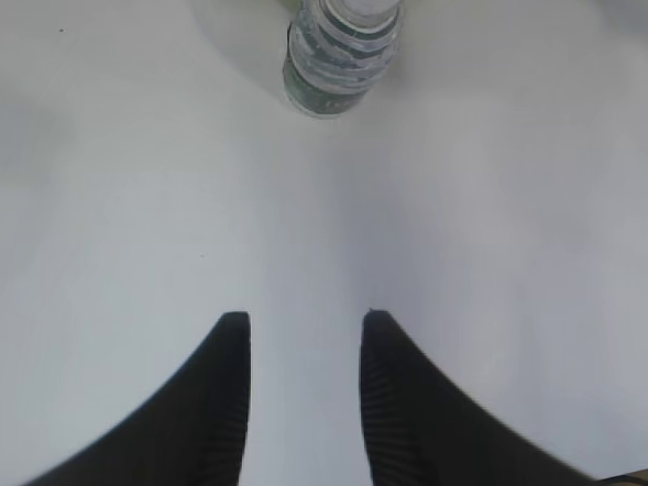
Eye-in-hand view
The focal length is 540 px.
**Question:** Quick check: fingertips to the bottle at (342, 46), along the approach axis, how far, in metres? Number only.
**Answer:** 0.177

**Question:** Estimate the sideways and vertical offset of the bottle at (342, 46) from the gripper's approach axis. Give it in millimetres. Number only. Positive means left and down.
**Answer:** -19, -55

